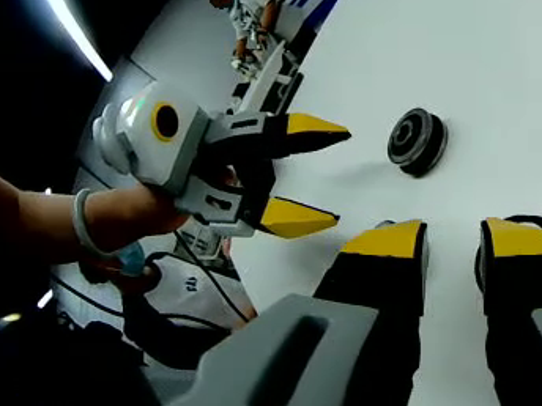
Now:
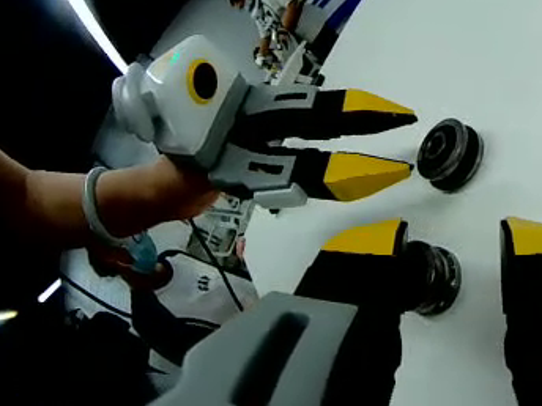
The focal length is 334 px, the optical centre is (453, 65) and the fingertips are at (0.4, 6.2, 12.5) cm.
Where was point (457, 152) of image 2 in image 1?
[422, 139]
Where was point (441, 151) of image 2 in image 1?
[409, 138]
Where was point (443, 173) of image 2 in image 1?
[409, 159]
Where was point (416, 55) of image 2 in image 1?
[389, 53]
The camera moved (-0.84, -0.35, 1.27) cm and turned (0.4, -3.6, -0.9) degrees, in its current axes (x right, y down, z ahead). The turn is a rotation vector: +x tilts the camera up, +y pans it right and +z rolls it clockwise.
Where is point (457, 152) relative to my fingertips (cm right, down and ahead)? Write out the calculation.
In image 1: (422, 139)
Lens distortion: small
Without the rotation = (422, 139) rotated by (-0.4, 3.6, 0.9) degrees = (442, 141)
Shift in x = 442 - 457 = -15 px
Pixels from centre = 442 - 453 = -11 px
Depth = (focal length * move right - pixels from centre * move ahead) / shift = (334 * (-0.84) - (-11) * 1.27) / (-15) = (-280.56 - (-13.97)) / (-15) = -266.59 / (-15) = 17.8 cm
Right of the camera = (x - centre x) * depth / focal length = (457 - 453) * 17.8 / 334 = 0.2 cm
Down from the camera = (y - centre y) * depth / focal length = (152 - 65) * 17.8 / 334 = 4.6 cm
From the fingertips = (right, down, depth) - fingertips = (0.2, 4.6, 17.8) - (0.4, 6.2, 12.5) = (-0.2, -1.6, 5.3) cm
Between the fingers? no
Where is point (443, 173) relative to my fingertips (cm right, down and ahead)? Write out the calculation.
In image 1: (409, 159)
Lens distortion: too large to triangulate
Depth ~ 18.6 cm
Right of the camera ~ -0.6 cm
Down from the camera ~ 6.3 cm
From the fingertips = (right, down, depth) - fingertips = (-0.6, 6.3, 18.6) - (0.4, 6.2, 12.5) = (-1.0, 0.1, 6.1) cm
Between the fingers? no
